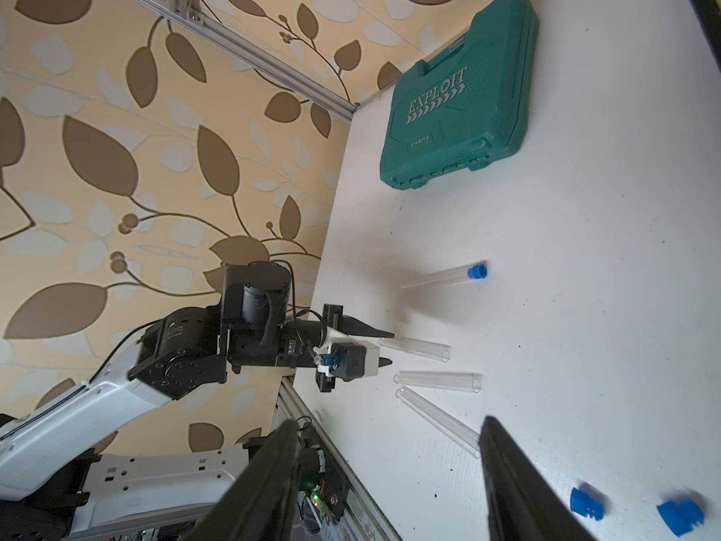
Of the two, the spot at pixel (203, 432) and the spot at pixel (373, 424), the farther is the spot at pixel (203, 432).
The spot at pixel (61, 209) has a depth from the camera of 61.4 cm.
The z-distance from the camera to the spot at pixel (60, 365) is 63.9 cm.
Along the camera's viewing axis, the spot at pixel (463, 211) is 40.5 cm out.
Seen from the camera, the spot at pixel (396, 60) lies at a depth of 57.1 cm.
